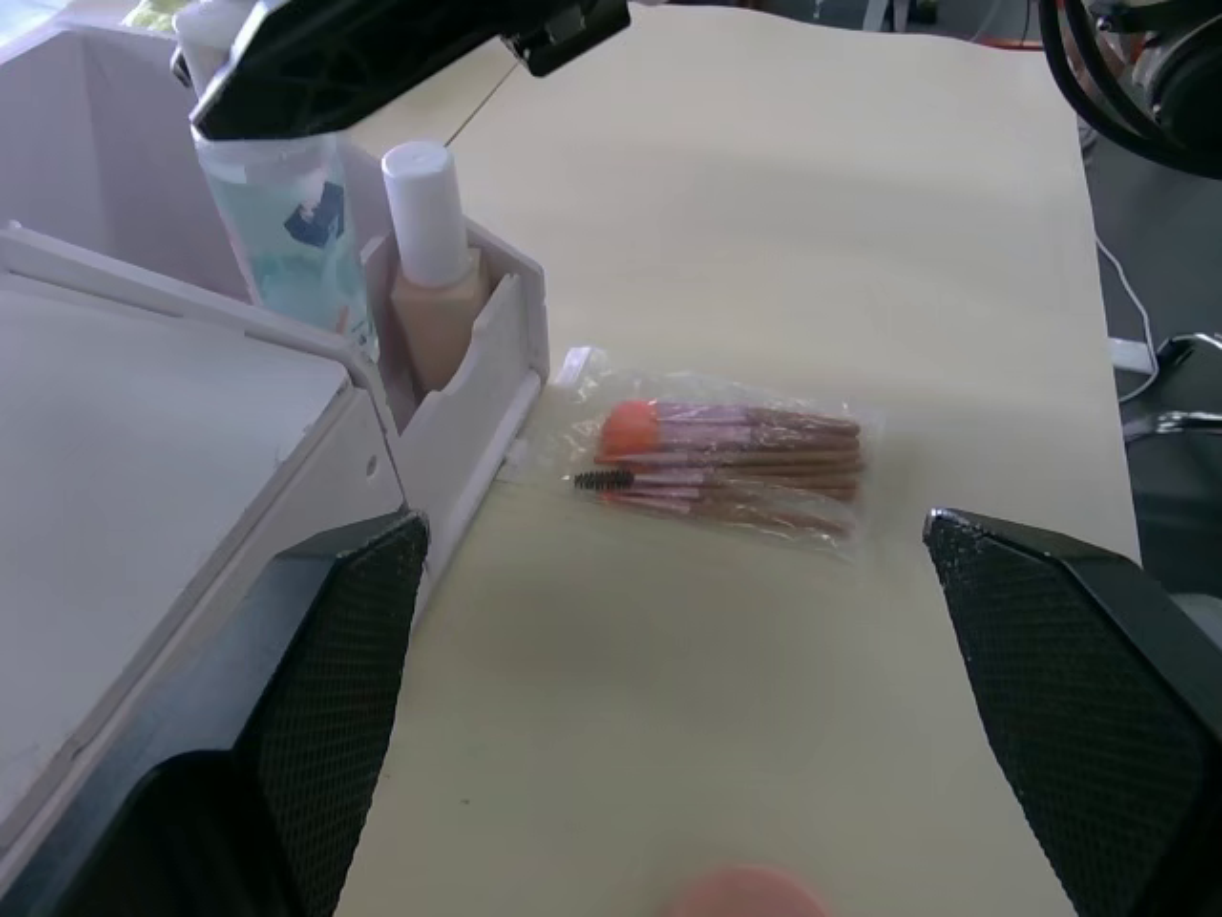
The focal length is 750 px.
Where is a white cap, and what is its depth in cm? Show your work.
Position in the image: (417, 170)
Edges: (413, 141), (441, 285)
Size in pixels = sqrt((441 - 413)**2 + (285 - 141)**2) = 147 px
Physical size ~ 4.8 cm
Distance = focal length * physical size / size in pixels = 750 * 4.8 / 147 = 24.5 cm
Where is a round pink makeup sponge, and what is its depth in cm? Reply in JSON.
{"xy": [760, 889], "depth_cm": 21.4}
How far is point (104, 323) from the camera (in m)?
0.195
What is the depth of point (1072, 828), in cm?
7.0
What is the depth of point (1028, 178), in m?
0.445
